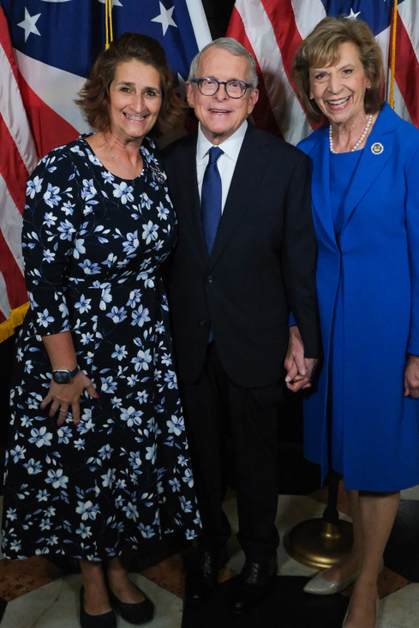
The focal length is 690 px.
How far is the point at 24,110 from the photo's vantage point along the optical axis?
248 cm

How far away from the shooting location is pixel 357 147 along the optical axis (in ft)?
6.26

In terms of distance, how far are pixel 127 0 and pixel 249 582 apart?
6.71 feet

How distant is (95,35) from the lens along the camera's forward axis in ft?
8.22

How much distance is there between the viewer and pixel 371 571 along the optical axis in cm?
205

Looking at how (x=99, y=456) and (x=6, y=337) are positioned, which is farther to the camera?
(x=6, y=337)

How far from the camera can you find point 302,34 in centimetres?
248

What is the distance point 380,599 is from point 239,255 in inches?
48.2

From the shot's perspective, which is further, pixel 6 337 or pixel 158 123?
pixel 6 337

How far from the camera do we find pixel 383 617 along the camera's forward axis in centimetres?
216

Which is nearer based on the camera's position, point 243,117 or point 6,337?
point 243,117

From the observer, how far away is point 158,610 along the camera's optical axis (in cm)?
221

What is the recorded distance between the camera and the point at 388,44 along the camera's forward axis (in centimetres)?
245

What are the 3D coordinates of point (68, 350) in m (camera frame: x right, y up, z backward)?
(-0.38, -0.10, -1.85)

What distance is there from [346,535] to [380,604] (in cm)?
36

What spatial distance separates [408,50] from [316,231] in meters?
0.92

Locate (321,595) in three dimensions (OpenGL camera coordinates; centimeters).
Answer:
(37, -92, -226)

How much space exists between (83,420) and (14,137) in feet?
3.72

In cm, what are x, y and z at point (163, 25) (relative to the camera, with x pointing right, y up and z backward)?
(-17, 104, -247)

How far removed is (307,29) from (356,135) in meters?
0.76

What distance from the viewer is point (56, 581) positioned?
2370 mm
